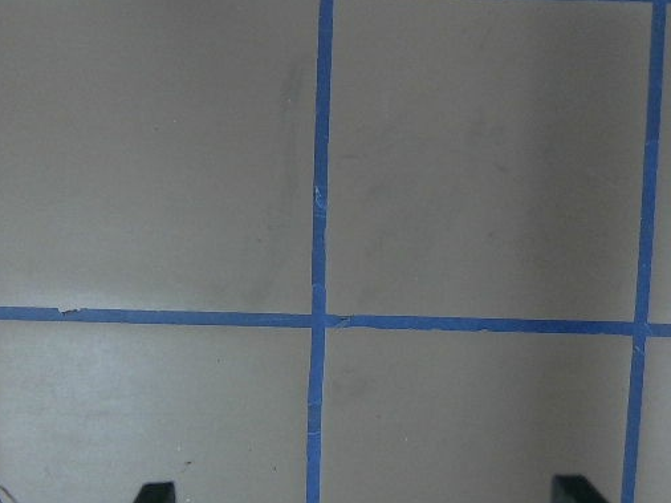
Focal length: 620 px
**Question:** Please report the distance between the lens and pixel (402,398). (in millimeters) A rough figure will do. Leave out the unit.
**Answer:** 458

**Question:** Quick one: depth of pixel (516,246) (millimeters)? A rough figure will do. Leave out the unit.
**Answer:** 455

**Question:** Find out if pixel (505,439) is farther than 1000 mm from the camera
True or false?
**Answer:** false

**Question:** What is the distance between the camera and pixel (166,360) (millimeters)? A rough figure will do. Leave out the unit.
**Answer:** 450

